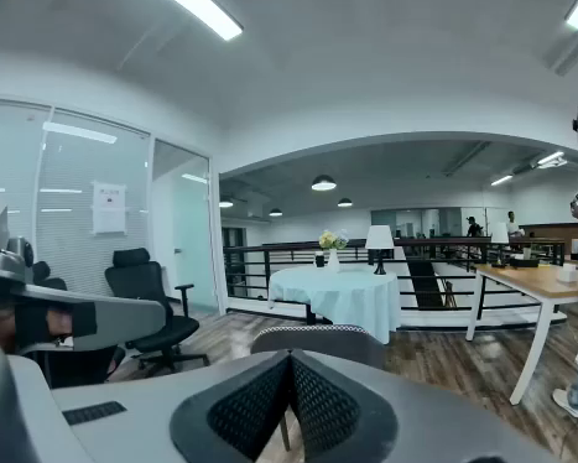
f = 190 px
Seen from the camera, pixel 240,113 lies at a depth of 2.71 m.
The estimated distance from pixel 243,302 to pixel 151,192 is 1.99 m.
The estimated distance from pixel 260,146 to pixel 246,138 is 0.31 m.
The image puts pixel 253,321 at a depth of 2.26 m.
